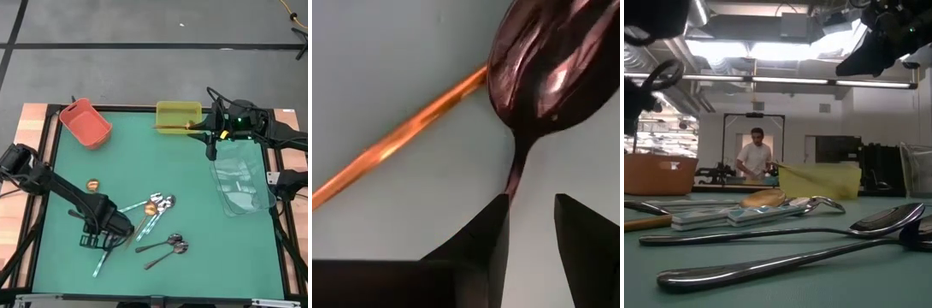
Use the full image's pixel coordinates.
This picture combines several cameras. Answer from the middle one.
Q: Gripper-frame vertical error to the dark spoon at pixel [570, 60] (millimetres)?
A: up 54
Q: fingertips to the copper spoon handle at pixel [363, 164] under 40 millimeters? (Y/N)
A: N
